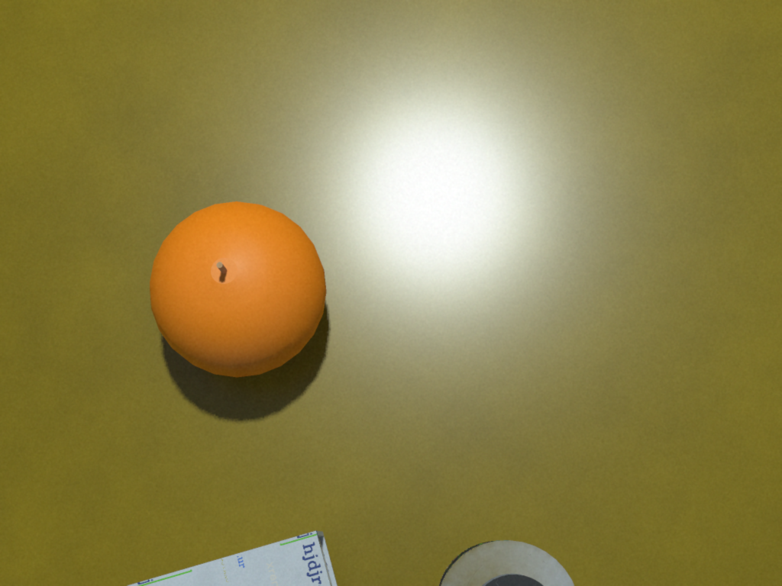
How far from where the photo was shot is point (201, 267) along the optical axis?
18.70 inches

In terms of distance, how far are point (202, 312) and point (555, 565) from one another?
0.171 m

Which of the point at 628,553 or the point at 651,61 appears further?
the point at 651,61

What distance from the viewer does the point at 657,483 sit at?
517 mm

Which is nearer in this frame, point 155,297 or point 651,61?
point 155,297

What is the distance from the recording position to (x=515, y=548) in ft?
1.396

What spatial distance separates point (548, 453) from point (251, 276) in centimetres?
15.7

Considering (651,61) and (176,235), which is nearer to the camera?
(176,235)

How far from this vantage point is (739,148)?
0.548m

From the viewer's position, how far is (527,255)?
0.541 m

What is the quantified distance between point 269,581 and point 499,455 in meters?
0.115

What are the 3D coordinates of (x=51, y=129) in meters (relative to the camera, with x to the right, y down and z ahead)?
(-0.164, -0.079, 0.564)

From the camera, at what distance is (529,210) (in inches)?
21.49

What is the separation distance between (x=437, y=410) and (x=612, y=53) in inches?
7.53

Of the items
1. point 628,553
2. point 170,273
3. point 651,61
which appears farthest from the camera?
point 651,61

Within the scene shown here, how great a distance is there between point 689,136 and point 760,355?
0.353ft

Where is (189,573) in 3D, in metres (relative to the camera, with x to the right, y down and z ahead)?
(-0.084, 0.117, 0.488)

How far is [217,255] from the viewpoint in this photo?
47.5 cm

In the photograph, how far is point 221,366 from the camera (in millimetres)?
489

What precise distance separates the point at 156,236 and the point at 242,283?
0.095m

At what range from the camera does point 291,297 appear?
48.0 centimetres

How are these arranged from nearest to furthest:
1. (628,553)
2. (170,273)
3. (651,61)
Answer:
(170,273) → (628,553) → (651,61)

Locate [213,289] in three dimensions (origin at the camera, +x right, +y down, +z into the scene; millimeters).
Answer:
(-72, -1, 473)
